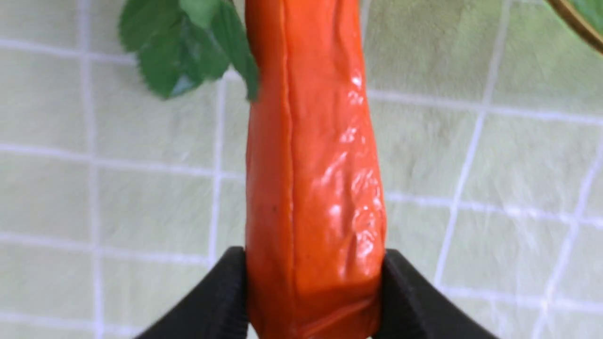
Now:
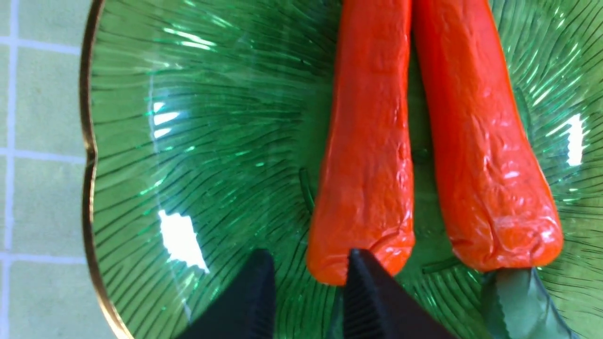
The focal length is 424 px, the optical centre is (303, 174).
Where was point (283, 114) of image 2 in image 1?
out of view
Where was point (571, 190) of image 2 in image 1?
out of view
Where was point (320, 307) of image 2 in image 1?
out of view
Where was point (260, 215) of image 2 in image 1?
out of view
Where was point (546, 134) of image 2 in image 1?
out of view
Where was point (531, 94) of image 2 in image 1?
out of view
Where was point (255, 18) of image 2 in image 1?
out of view
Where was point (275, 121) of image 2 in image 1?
out of view
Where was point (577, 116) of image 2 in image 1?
out of view
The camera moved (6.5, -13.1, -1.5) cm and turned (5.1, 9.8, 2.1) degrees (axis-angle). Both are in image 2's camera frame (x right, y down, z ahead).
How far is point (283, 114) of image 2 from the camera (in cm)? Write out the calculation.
Same point in image 1: out of view, so can't triangulate
Estimated depth ~ 16.5 cm
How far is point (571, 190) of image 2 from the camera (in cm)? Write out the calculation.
Same point in image 1: out of view, so can't triangulate
Estimated depth ~ 19.1 cm
